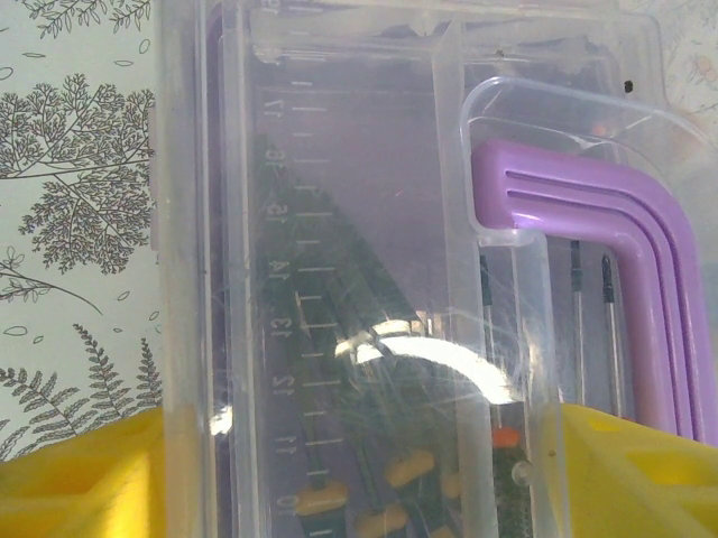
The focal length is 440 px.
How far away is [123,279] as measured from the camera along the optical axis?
0.610ft

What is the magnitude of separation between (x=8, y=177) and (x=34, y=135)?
0.021 metres

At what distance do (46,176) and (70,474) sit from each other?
15.9 cm

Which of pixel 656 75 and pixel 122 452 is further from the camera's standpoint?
pixel 656 75

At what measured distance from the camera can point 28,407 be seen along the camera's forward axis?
0.177 metres

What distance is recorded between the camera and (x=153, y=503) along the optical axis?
2.88 inches

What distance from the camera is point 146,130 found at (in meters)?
0.192

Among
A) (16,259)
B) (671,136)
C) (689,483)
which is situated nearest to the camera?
(689,483)

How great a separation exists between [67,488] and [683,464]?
100 millimetres

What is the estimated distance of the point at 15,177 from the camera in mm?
182

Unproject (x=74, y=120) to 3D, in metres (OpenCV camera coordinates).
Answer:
(-0.125, -0.065, 0.187)

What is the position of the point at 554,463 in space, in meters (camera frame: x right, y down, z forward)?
(0.037, 0.038, 0.084)

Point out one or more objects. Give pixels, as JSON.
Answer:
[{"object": "lid", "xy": [337, 223]}]

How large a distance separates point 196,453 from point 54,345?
0.130 metres

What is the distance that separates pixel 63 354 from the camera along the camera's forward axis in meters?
0.180

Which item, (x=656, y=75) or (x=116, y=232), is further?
(x=656, y=75)

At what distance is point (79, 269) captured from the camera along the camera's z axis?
0.602 ft

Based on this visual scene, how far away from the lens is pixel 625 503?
0.204 ft
